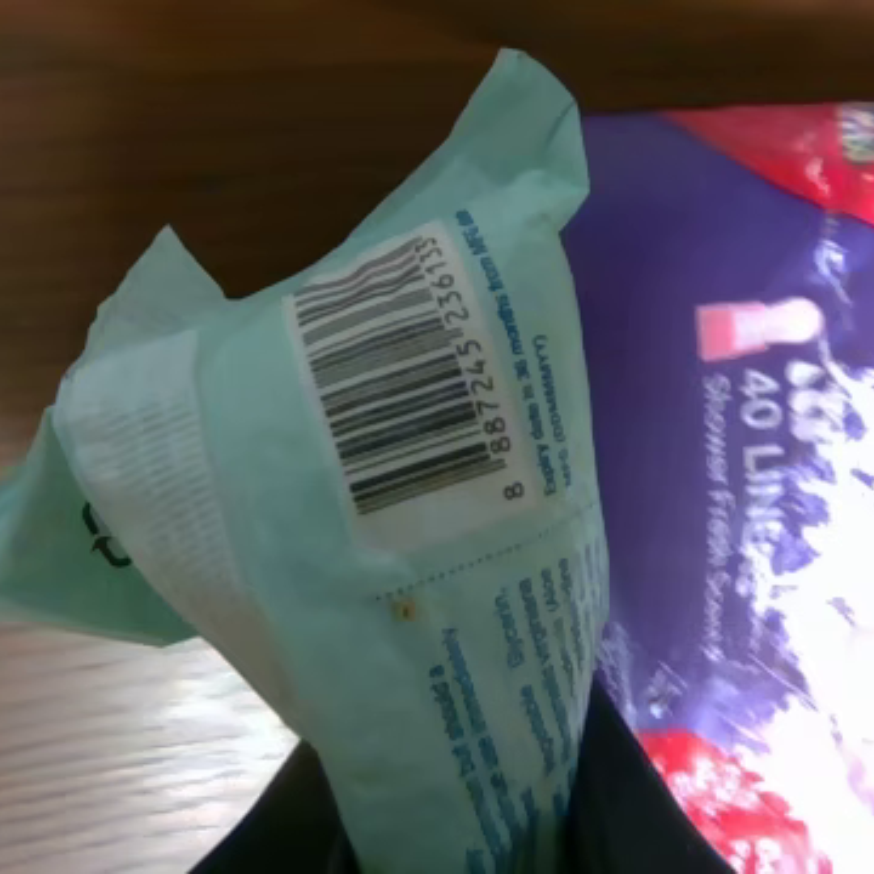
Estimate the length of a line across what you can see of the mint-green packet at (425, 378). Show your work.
Actual size ≈ 5.8 cm
Edges: (246, 678), (577, 124)
Size in the image = √((577 - 246)² + (678 - 124)²) = 645 px
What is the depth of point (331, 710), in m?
0.061
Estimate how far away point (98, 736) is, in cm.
14.1
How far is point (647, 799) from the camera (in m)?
0.063
